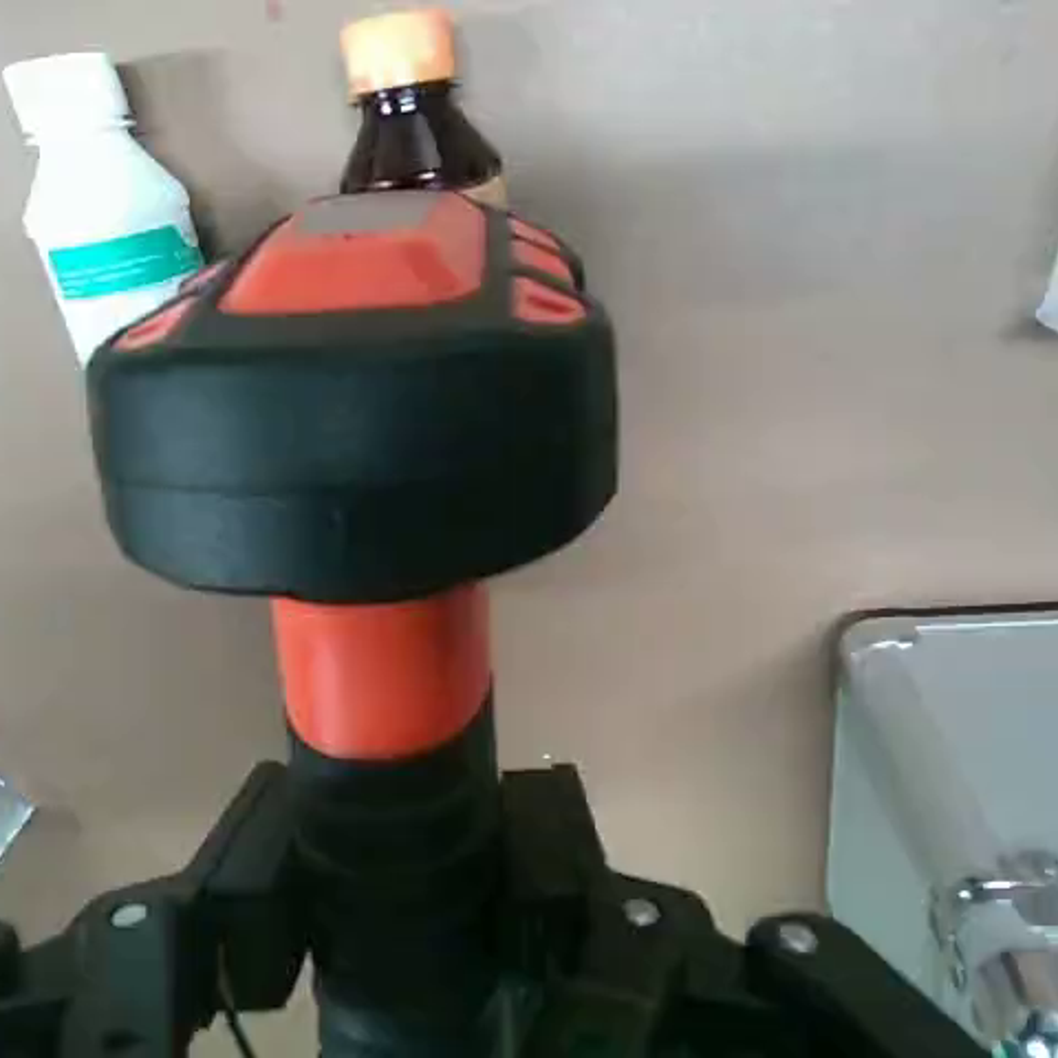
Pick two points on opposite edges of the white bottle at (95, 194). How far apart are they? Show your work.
Actual size ≈ 4.2 cm
Opposite edges: (24, 224), (165, 166)
Size in pixels = √((165 − 24)² + (224 − 166)²) = 152 px
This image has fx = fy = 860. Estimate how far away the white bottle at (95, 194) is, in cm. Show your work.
Depth = focal length × actual size / size in pixels = 860 × 4.2 / 152 = 23.8 cm
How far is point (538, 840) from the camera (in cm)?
11.9
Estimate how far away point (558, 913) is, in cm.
10.8
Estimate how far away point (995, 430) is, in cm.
26.4
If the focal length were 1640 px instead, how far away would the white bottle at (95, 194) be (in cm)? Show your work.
Depth = focal length × actual size / size in pixels = 1640 × 4.2 / 152 = 45.3 cm
